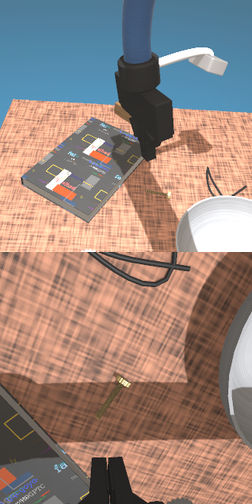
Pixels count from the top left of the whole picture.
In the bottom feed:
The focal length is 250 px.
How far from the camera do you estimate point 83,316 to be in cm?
20.6

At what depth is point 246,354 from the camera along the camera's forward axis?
0.863ft

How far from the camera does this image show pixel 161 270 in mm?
215

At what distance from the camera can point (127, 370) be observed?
233mm

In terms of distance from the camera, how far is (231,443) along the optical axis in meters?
0.302

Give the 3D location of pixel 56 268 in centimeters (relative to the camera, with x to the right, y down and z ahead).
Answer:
(-5.2, -8.1, 18.9)

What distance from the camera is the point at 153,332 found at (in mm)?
229

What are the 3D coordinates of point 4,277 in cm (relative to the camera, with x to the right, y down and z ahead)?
(-8.9, -7.3, 17.9)

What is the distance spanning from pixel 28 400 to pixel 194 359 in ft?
0.518

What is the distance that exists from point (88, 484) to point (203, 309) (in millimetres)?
196

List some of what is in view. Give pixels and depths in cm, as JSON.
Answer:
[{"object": "bolt", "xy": [113, 395], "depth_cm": 22.6}]

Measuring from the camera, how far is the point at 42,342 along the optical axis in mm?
201

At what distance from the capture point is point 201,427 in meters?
0.281
